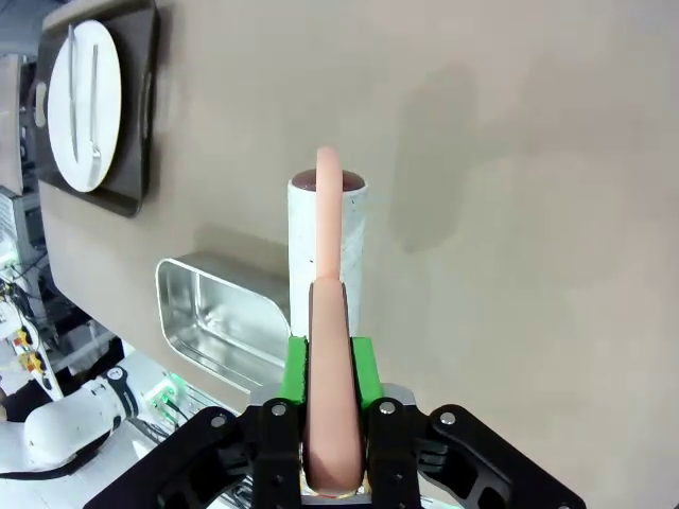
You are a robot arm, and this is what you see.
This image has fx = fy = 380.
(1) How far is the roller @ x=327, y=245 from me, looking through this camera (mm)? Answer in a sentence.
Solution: From where the picture was taken, the roller @ x=327, y=245 is about 171 millimetres away.
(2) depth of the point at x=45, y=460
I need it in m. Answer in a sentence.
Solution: The distance between the lens and the point at x=45, y=460 is 0.495 metres.
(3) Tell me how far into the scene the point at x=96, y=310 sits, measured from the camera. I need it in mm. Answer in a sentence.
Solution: The point at x=96, y=310 is at a depth of 625 millimetres.
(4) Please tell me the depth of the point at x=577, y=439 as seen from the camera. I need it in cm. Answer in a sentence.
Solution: The camera is separated from the point at x=577, y=439 by 30.3 centimetres.
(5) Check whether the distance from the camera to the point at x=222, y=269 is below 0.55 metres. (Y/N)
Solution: Y
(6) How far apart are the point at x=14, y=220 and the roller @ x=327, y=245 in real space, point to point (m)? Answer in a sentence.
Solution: Measured point to point, the point at x=14, y=220 and the roller @ x=327, y=245 are 1.713 metres apart.
